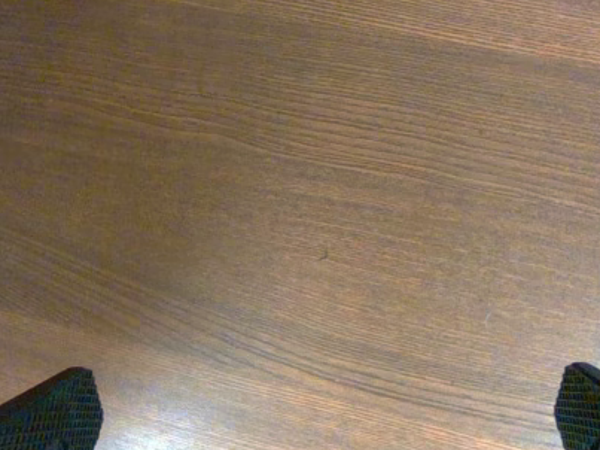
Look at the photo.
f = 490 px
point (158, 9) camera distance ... 40.1 centimetres
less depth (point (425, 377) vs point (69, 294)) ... Point (425, 377)
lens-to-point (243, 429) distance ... 38.3 centimetres
